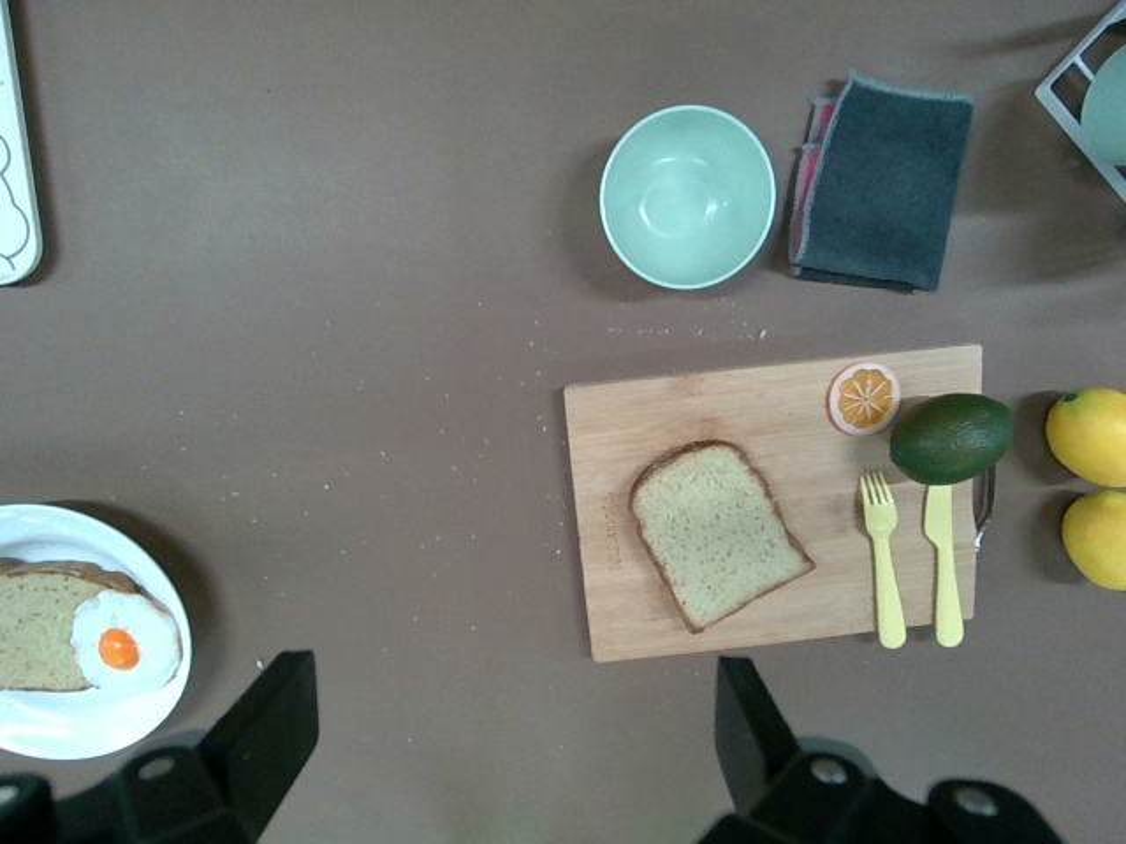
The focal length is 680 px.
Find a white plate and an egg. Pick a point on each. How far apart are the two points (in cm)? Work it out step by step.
White plate: at (44, 725), depth ≈ 56.4 cm
Egg: at (124, 633), depth ≈ 53.4 cm
Gap in the image plane ≈ 12.1 cm
Depth gap = 56.4 - 53.4 = 3.0 cm
Distance = √(gap in the image plane² + depth gap²) = √(12.1² + 3.0²) = 12.5 cm
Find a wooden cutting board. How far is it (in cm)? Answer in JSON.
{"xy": [767, 408], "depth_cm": 53.4}
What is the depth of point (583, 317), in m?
0.53
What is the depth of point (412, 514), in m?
0.56
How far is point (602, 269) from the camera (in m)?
0.52
